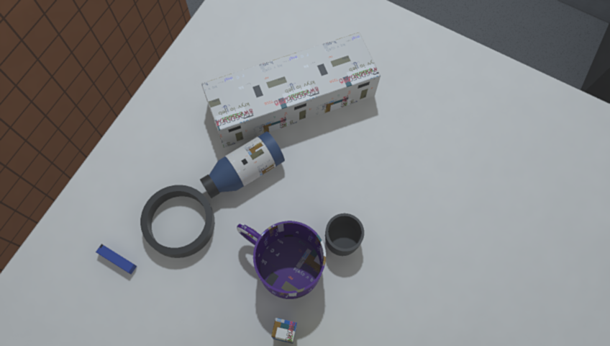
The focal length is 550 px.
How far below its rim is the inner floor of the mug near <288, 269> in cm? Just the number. 6.8
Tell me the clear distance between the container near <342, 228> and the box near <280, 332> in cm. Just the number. 10.3
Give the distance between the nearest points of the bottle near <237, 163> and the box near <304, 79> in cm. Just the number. 1.0
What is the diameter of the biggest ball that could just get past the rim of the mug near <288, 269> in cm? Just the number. 8.2
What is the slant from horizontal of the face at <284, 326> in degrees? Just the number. 0
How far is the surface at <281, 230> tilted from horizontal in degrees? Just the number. 89
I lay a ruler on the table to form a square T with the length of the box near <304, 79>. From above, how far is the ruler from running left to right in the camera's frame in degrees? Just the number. 66
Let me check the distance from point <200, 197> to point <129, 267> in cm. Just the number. 12.5
